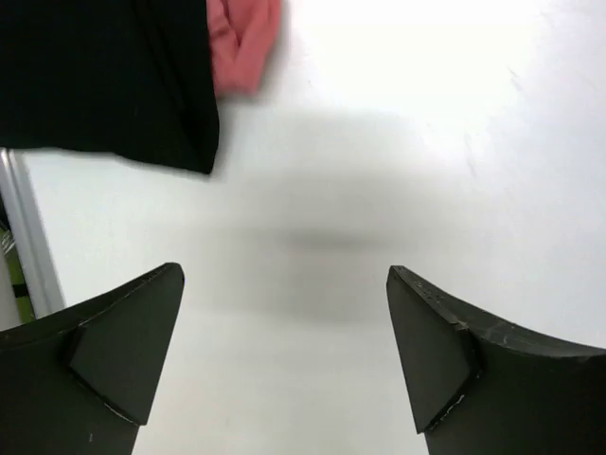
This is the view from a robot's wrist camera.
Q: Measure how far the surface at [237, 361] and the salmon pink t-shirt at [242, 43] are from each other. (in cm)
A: Estimated: 27.5 centimeters.
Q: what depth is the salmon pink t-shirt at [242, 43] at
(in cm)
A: 22.9 centimeters from the camera.
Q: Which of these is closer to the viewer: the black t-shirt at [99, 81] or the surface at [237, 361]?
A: The black t-shirt at [99, 81] is the nearer one.
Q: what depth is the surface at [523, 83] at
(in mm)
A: The surface at [523, 83] sits about 246 millimeters away.
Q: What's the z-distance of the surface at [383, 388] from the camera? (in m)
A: About 0.338 meters.
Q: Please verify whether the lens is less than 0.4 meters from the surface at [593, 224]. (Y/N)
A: Y
